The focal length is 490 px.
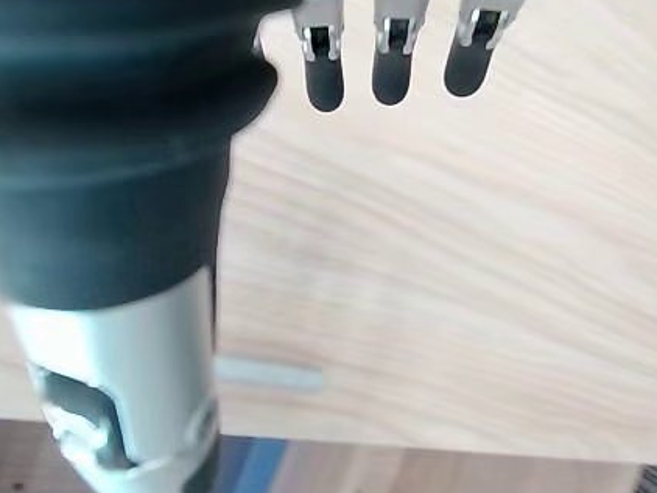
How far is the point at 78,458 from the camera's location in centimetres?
8.1

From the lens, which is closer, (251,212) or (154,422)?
(154,422)

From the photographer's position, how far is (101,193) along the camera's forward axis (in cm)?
5.7

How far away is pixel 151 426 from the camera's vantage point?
8.1 centimetres

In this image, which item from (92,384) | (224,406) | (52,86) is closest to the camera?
(52,86)

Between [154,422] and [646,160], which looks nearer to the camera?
[154,422]

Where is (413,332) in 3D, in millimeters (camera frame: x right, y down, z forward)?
(62, 63, 366)

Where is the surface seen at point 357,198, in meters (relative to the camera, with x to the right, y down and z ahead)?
(0.020, -0.034, 0.343)

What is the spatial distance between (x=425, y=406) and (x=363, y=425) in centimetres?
5.4

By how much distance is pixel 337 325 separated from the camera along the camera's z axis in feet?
1.108

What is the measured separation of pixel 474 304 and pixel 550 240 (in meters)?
0.095

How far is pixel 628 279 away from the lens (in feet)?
1.549

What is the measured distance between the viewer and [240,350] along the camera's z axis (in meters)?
0.306

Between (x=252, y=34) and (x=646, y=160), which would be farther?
(x=646, y=160)

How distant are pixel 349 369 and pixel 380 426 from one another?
4.9 centimetres

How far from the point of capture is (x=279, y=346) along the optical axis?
0.318 m

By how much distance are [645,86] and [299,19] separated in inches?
17.69

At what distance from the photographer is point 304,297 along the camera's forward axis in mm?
326

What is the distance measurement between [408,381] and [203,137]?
334mm

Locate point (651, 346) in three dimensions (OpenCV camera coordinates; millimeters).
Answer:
(305, 94, 490)

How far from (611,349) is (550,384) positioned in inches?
3.13

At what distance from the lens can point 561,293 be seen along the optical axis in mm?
433

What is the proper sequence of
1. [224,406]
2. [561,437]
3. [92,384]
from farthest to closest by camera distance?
[561,437]
[224,406]
[92,384]
